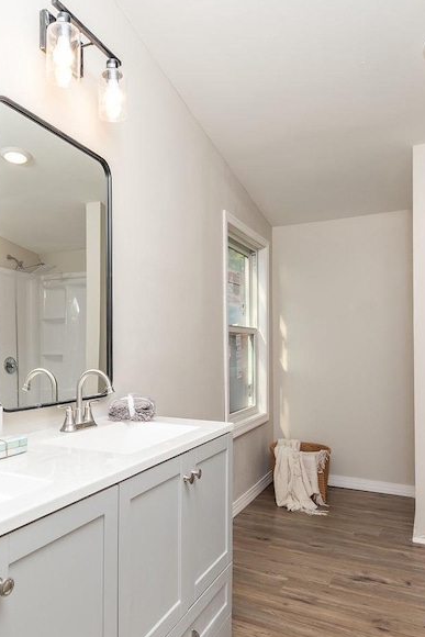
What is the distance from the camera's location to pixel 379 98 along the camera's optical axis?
2.73 meters

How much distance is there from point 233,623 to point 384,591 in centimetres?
78

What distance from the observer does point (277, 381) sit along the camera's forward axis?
14.3ft

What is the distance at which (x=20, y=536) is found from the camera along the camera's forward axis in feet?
2.71

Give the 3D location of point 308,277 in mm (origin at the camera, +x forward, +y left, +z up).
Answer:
(4272, -766, 327)

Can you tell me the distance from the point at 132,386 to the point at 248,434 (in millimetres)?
1725

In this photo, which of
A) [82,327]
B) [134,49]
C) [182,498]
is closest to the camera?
[182,498]

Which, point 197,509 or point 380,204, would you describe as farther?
point 380,204

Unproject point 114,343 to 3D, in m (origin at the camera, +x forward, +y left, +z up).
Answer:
(1.98, 0.39, -0.10)

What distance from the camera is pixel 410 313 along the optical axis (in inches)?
154

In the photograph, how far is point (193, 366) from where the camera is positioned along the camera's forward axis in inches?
107

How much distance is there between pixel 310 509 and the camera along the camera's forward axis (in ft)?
11.4

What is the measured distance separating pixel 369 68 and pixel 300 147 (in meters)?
0.71

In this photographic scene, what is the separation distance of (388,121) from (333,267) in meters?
1.44

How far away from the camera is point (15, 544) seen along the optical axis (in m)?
0.82

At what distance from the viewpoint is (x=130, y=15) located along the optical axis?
219 cm

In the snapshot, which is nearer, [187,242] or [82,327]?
[82,327]

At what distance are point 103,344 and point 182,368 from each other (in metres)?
0.76

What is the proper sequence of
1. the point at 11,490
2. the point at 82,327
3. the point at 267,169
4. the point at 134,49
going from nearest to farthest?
1. the point at 11,490
2. the point at 82,327
3. the point at 134,49
4. the point at 267,169

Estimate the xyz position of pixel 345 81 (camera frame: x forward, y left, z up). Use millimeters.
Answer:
(2603, -634, 1145)

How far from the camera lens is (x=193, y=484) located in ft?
4.97

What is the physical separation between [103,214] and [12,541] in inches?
54.1
